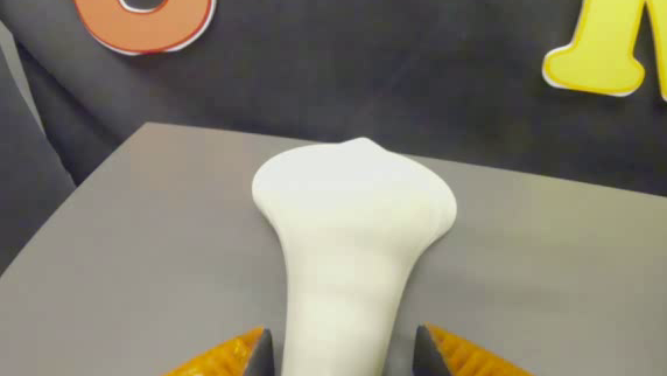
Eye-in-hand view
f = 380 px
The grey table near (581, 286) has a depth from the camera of 14.2 cm.
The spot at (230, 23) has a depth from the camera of 36.8 cm.
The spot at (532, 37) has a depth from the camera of 30.5 cm.
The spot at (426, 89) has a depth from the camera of 38.6 cm.
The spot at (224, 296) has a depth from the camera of 16.0 cm.
